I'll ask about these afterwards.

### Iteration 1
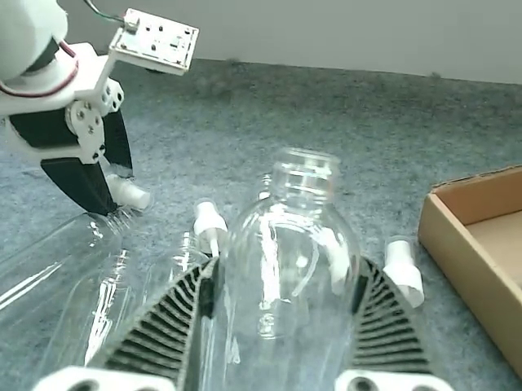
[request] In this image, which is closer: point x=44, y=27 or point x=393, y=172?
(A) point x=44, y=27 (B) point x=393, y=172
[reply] (A) point x=44, y=27
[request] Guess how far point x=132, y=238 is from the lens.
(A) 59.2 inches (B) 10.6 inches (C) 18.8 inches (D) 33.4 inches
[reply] (B) 10.6 inches

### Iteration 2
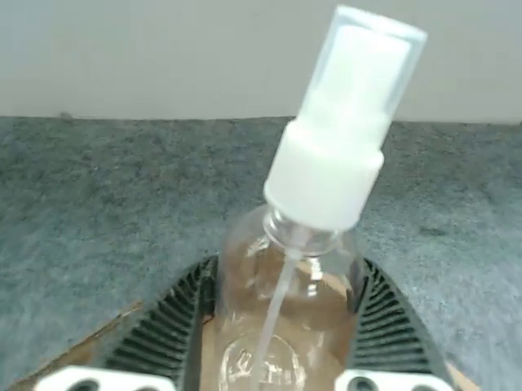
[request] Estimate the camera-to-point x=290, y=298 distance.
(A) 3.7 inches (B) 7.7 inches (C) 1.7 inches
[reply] (A) 3.7 inches

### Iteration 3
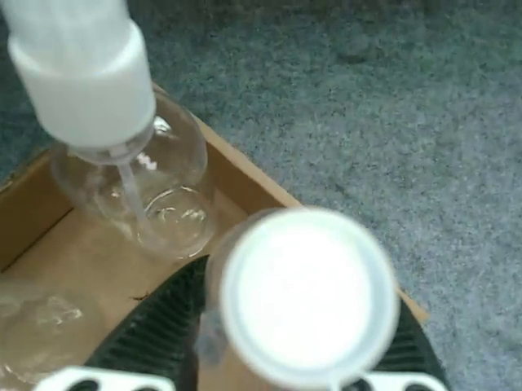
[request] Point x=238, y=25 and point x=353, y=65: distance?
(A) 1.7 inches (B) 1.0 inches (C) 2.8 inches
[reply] (C) 2.8 inches
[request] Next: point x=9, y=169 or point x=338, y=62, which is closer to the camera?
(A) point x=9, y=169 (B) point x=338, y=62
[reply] (A) point x=9, y=169
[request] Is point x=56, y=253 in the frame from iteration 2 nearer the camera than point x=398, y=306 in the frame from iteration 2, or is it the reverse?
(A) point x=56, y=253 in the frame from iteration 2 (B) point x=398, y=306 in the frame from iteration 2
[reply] (B) point x=398, y=306 in the frame from iteration 2
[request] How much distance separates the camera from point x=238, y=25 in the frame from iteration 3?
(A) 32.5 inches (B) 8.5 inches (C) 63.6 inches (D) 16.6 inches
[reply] (B) 8.5 inches

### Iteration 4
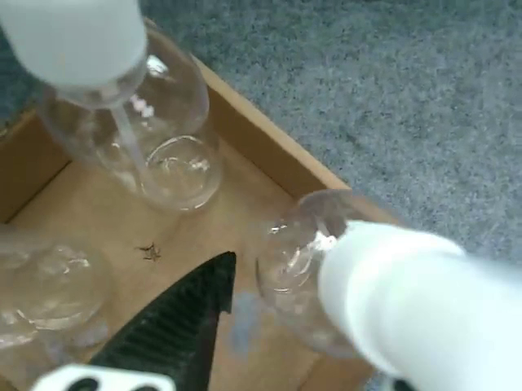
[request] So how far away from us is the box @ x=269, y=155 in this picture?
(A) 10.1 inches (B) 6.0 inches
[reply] (B) 6.0 inches
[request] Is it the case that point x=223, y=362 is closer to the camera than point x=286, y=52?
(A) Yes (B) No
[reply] (A) Yes
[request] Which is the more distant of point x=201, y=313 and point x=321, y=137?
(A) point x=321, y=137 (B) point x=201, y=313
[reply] (A) point x=321, y=137
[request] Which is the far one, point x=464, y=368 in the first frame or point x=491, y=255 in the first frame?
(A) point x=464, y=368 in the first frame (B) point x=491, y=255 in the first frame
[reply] (B) point x=491, y=255 in the first frame
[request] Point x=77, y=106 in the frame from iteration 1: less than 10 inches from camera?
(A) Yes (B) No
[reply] (A) Yes
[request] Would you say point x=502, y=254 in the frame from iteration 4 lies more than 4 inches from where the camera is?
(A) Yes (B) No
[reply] (A) Yes
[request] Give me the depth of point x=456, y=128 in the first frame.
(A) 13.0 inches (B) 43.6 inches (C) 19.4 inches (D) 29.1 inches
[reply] (A) 13.0 inches
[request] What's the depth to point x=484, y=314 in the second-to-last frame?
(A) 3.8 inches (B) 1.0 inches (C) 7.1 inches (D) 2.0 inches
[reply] (C) 7.1 inches
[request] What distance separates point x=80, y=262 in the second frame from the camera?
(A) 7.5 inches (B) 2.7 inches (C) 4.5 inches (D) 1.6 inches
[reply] (A) 7.5 inches
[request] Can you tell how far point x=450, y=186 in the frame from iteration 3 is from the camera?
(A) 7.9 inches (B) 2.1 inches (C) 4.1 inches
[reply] (A) 7.9 inches
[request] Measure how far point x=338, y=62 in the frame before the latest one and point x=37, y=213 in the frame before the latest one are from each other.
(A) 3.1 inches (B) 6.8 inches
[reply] (B) 6.8 inches
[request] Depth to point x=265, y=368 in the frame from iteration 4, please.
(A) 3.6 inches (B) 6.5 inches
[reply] (B) 6.5 inches
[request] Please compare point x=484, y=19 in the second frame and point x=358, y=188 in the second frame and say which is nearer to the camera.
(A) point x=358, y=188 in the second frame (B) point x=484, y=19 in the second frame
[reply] (A) point x=358, y=188 in the second frame
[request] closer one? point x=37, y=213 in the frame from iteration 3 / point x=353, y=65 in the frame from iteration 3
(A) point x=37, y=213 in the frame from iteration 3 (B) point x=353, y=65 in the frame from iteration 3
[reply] (A) point x=37, y=213 in the frame from iteration 3
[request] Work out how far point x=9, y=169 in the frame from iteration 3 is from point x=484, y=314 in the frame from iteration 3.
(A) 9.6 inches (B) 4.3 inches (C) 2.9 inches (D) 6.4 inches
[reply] (A) 9.6 inches
